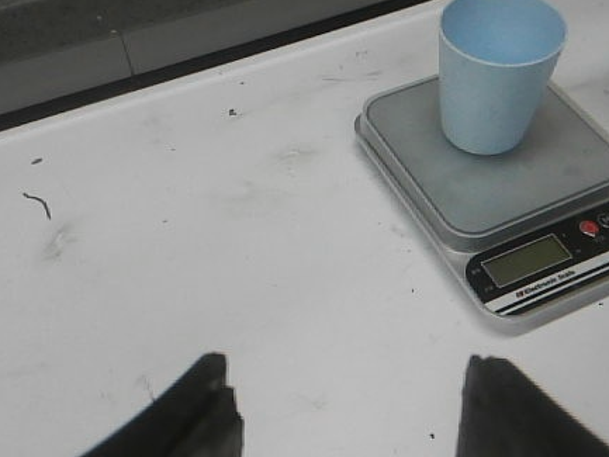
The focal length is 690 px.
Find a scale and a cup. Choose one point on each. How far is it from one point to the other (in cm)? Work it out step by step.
Scale: at (542, 227), depth ~ 43.9 cm
Cup: at (501, 34), depth ~ 44.2 cm
Gap across the image ~ 12.6 cm
Depth gap = 44.2 - 43.9 = 0.3 cm
Straight-line distance = sqrt(gap across the image**2 + depth gap**2) = sqrt(12.6**2 + 0.3**2) = 12.6 cm
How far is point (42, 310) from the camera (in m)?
0.427
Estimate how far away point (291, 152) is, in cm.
51.4
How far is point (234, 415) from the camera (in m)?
0.116
